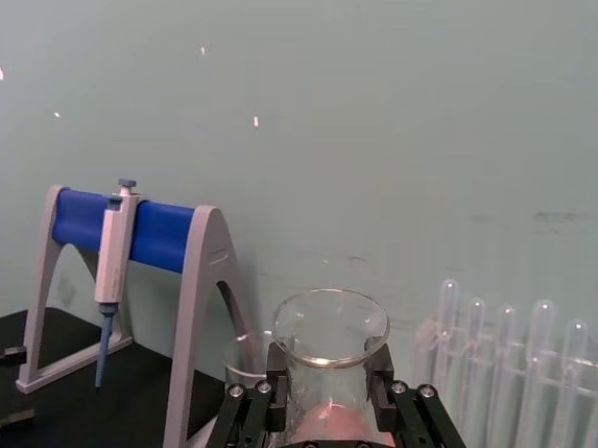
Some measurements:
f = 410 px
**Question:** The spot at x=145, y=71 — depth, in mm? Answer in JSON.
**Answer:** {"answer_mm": 561}

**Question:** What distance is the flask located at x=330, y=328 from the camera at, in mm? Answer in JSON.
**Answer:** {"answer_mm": 165}

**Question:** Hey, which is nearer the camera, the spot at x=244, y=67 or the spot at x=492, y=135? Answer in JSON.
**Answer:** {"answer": "spot at x=492, y=135"}

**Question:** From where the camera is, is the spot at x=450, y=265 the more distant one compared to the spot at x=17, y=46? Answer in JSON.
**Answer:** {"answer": false}

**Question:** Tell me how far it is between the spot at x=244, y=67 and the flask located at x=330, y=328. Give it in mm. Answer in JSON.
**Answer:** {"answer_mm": 382}

